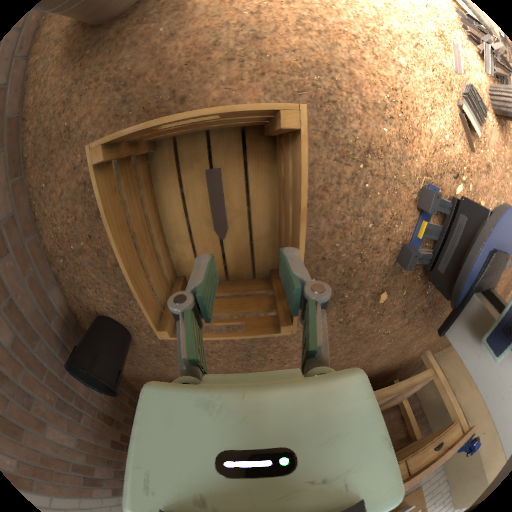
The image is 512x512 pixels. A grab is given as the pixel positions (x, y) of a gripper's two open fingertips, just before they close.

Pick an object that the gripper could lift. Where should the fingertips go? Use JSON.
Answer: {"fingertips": [[424, 212], [431, 186]]}

